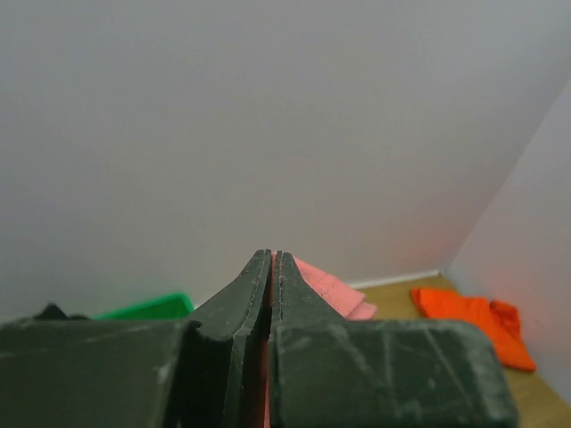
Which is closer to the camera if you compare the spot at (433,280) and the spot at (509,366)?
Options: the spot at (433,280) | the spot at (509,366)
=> the spot at (509,366)
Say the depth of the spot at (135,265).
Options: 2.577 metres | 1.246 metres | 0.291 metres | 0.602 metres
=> 0.602 metres
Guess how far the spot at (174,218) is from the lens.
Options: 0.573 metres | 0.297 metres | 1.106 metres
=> 0.573 metres
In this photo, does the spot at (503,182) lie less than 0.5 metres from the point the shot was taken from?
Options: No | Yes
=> No
